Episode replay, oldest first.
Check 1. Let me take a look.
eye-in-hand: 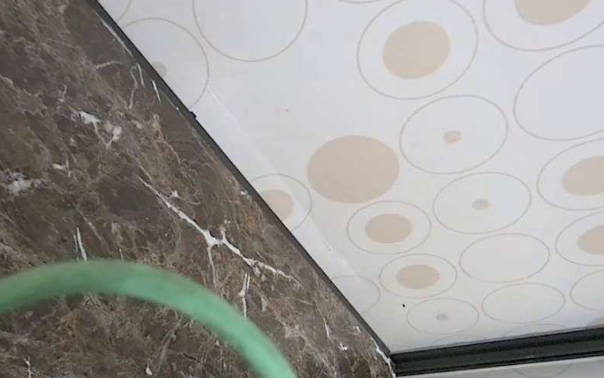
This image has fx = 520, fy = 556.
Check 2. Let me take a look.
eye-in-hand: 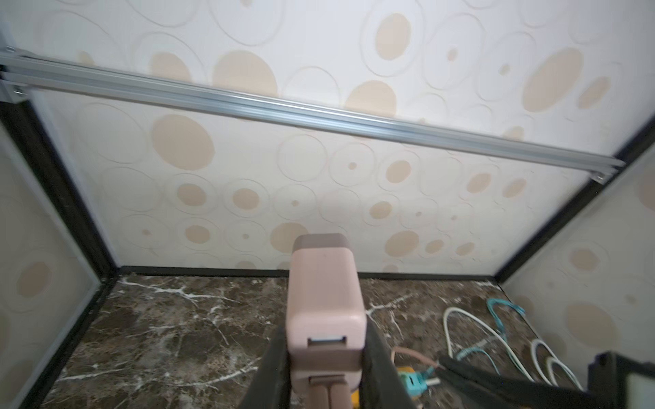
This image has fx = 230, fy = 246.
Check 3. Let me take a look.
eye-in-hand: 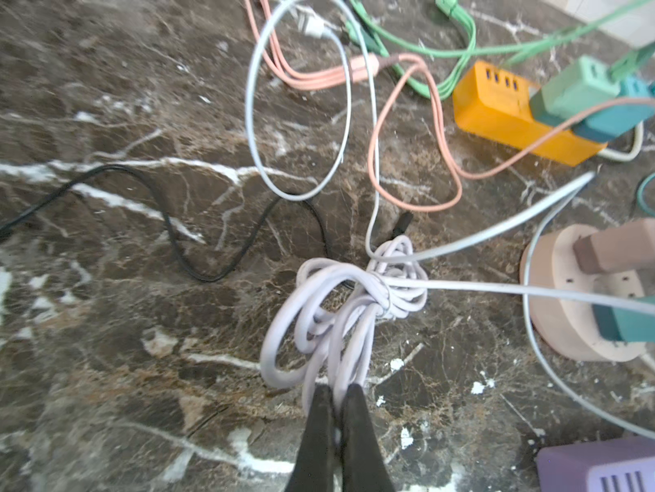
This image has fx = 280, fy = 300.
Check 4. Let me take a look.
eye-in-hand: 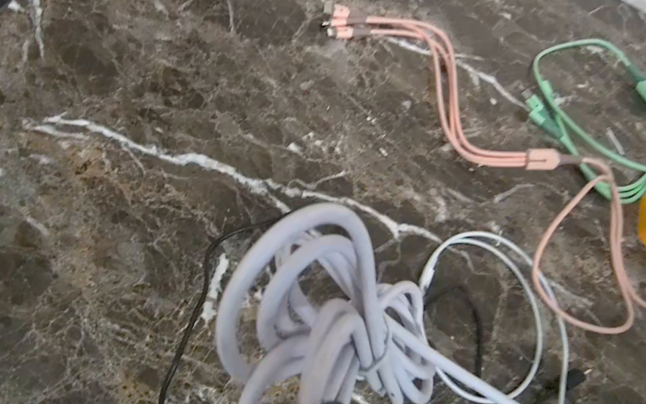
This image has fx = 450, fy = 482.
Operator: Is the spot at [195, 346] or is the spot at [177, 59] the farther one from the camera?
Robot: The spot at [177, 59].
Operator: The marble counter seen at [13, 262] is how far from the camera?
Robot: 0.249 metres.
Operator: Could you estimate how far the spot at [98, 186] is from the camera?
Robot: 0.277 metres.
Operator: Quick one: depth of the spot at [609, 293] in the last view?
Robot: 0.350 metres.
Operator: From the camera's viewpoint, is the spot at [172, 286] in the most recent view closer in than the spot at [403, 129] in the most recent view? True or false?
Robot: True.
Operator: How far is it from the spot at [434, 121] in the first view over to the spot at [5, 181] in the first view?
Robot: 0.424 metres.
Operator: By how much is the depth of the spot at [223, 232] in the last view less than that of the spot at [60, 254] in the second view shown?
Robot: 0.171 metres.
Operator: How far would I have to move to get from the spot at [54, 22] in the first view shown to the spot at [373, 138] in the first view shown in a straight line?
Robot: 0.344 metres.
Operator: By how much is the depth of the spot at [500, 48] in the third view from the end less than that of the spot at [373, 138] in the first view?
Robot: 0.201 metres.
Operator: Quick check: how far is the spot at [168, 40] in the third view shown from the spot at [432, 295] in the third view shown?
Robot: 0.256 metres.
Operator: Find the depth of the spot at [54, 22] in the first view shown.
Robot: 0.387 metres.
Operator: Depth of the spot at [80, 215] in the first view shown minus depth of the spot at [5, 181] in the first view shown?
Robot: 0.048 metres.
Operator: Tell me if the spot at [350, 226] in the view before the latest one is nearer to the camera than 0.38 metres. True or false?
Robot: True.
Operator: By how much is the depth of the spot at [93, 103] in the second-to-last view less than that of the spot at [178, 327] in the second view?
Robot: 0.314 metres.
